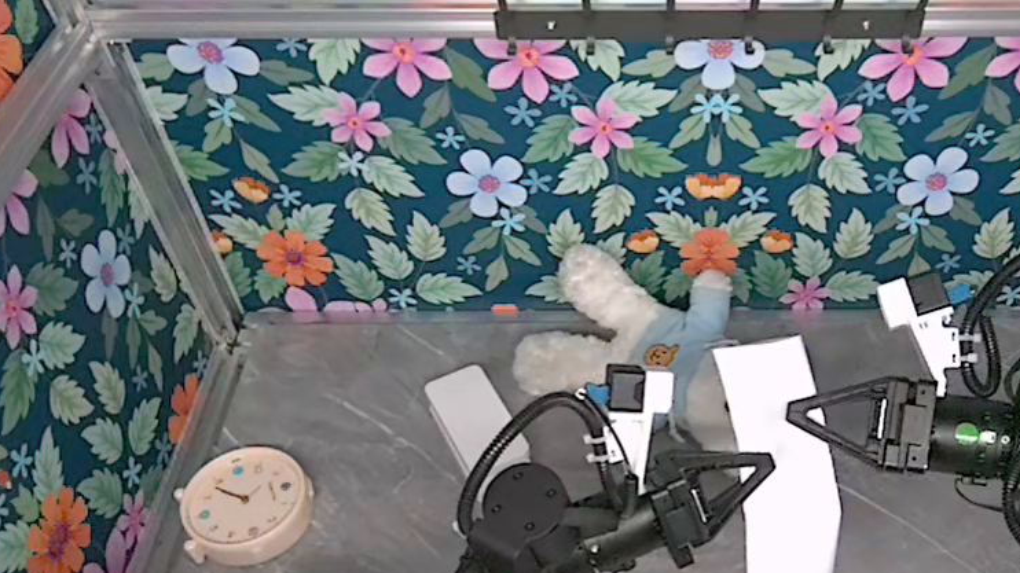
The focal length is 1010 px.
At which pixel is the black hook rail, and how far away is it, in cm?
(587, 24), 93.5 cm
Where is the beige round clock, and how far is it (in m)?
(241, 504), 1.024 m
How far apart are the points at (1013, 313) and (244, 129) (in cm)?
92.1
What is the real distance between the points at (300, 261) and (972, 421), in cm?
84.1
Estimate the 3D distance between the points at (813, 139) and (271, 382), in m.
0.668
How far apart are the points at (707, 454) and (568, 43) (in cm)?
47.4
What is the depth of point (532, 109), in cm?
104.4
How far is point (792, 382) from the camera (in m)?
0.758
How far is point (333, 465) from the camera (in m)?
1.088
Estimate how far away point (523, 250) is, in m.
1.188
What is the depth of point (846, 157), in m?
1.092
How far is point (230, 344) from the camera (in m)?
1.243
